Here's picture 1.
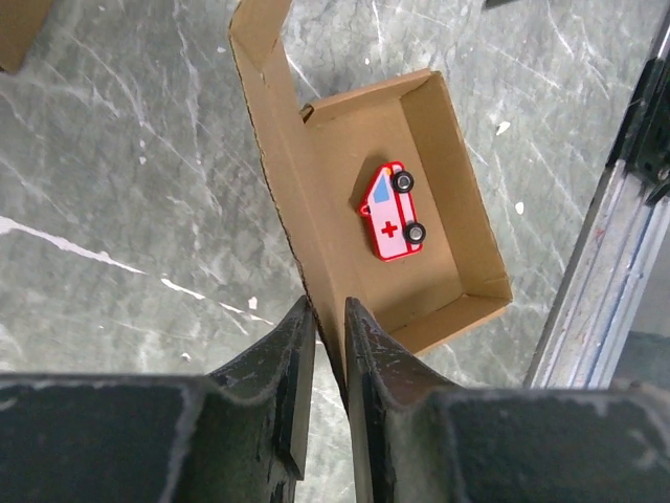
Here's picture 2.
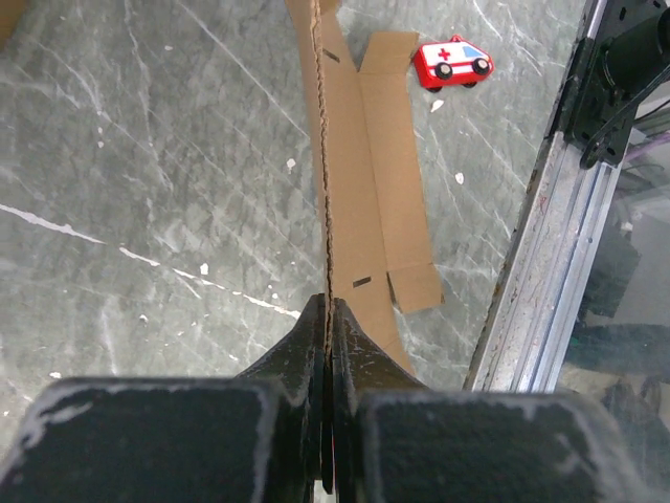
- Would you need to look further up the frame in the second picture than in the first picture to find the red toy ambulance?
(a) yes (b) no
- a
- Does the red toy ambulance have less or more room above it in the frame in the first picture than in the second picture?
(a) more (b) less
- a
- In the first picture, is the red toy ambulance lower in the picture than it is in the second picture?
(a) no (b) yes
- b
